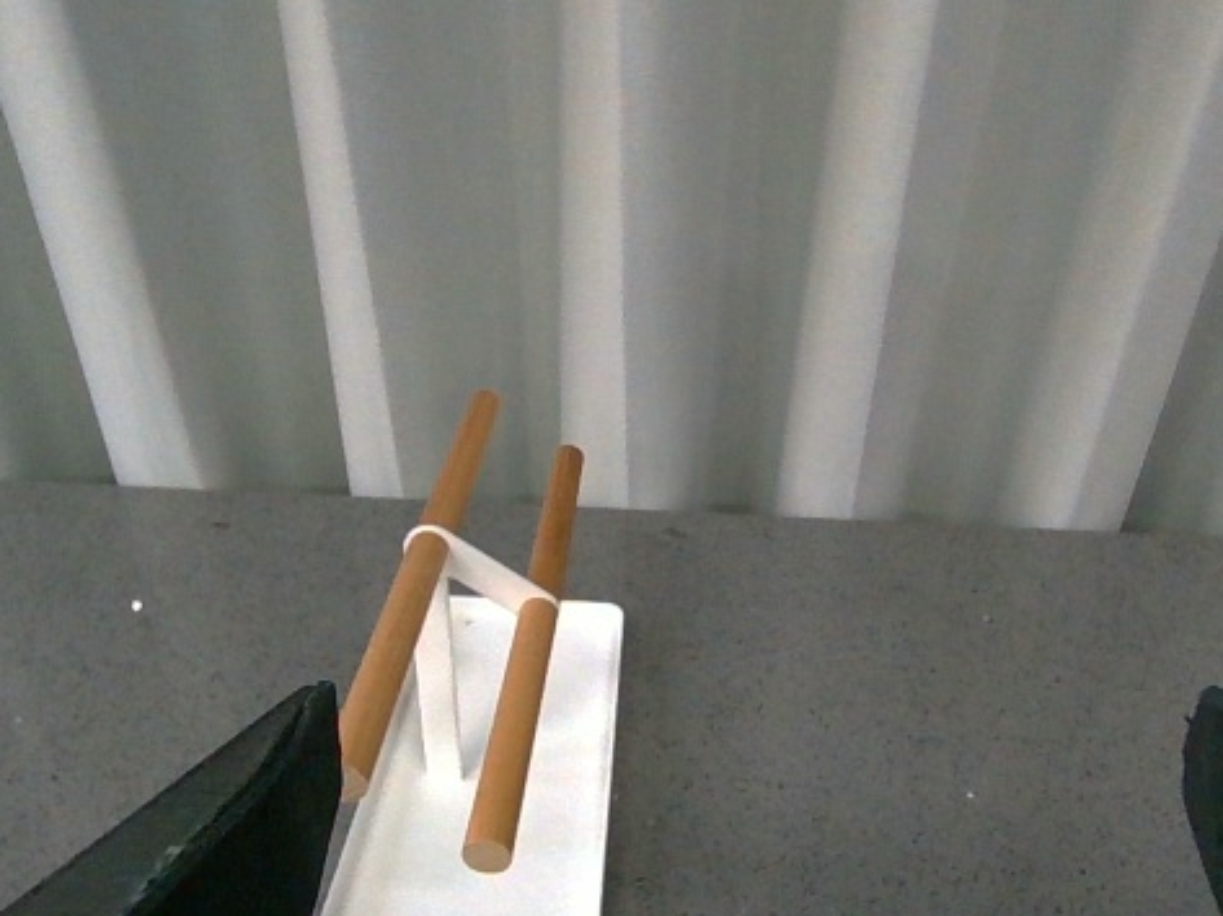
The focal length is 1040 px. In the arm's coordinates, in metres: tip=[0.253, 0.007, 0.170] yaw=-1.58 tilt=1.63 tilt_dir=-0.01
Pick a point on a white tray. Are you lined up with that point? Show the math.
White tray: at (464, 914)
Where the gripper would land if it went straight down: below the picture
Gap right in the picture ~ -0.079 m
Gap up in the picture ~ 0.214 m
Picture right, in the arm's axes = (cos(yaw), sin(yaw)) = (cos(-1.58), sin(-1.58)) = (-0.009, -1.000)
Picture up, in the arm's axes = (-sin(yaw), cos(yaw)) = (1.000, -0.009)
Move = gap right * picture right + gap up * picture up = -0.079 * (-0.009, -1.000) + 0.214 * (1.000, -0.009) = (0.215, 0.077) m
New position = tip + move = (0.253, 0.007) + (0.215, 0.077) = (0.468, 0.084) m
Distance to move = sqrt(0.215**2 + 0.077**2) = 0.228 m
Lined up (within 0.02 m)? 0.228 >= 0.02, so no
